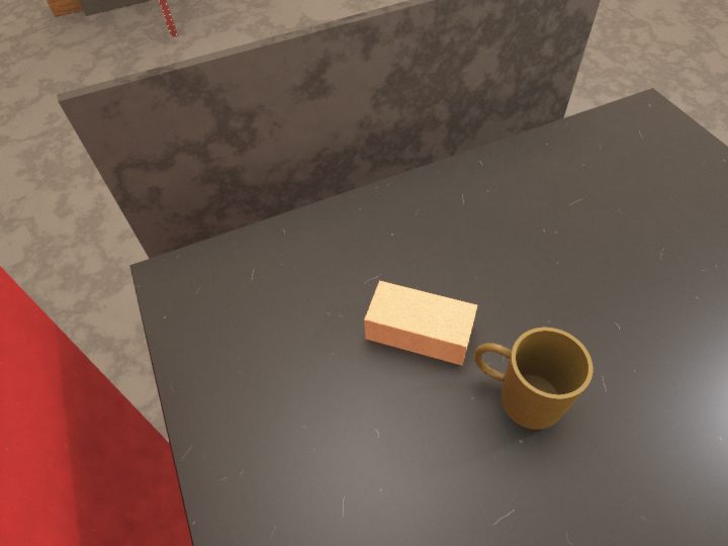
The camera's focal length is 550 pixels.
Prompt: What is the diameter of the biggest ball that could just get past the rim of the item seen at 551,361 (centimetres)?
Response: 8.0 cm

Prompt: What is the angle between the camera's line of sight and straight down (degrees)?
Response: 36 deg

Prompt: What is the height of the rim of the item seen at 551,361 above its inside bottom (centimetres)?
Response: 10.5 cm

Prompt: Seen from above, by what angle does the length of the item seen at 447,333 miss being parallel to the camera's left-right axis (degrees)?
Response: 19 deg

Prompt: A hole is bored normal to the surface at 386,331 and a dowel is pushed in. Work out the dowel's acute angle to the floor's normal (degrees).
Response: 89 deg

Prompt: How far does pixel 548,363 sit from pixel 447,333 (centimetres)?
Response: 13.1 cm

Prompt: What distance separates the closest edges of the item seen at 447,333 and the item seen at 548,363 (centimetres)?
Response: 1.3 cm

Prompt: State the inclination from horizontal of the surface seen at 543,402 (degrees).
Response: 88 deg

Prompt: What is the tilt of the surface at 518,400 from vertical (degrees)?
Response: 3 deg

